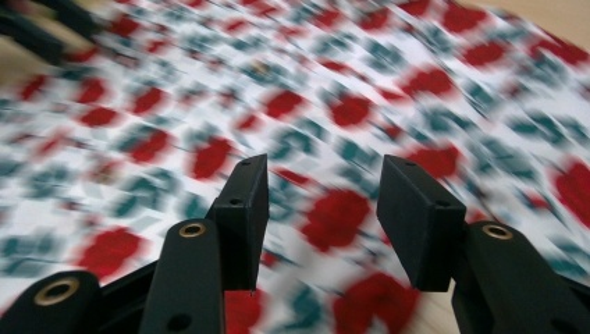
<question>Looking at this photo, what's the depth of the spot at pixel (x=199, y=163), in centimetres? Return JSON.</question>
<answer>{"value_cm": 19.1}</answer>
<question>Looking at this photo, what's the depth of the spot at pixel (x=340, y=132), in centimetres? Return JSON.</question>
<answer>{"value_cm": 19.1}</answer>
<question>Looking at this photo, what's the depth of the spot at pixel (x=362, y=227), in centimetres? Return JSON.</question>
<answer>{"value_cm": 14.9}</answer>
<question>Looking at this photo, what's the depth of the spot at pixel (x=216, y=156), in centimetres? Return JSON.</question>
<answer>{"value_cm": 19.2}</answer>
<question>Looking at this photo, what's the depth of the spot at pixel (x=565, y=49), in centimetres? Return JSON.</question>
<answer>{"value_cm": 21.0}</answer>
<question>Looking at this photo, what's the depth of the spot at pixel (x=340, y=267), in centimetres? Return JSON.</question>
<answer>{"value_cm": 13.9}</answer>
